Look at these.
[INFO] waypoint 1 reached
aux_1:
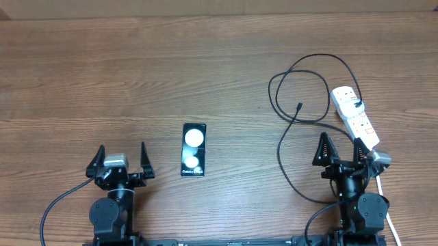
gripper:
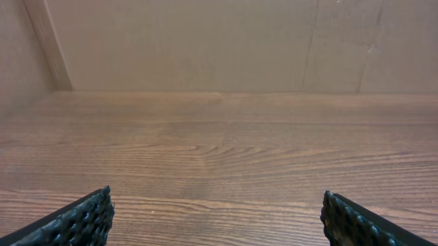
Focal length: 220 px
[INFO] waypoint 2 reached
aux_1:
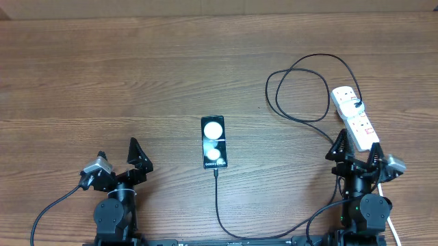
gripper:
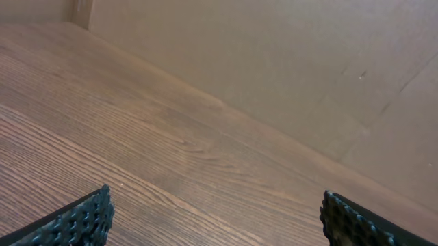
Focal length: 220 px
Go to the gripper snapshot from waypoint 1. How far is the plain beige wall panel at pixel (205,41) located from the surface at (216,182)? 37.9 centimeters
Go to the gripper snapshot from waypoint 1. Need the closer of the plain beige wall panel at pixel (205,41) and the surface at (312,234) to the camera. The surface at (312,234)
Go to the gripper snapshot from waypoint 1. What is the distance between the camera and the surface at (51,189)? 32.7 centimeters
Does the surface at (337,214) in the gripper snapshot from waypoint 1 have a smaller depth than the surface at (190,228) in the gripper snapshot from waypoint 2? Yes
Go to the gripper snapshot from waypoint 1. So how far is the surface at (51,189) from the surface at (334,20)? 65.0 centimeters
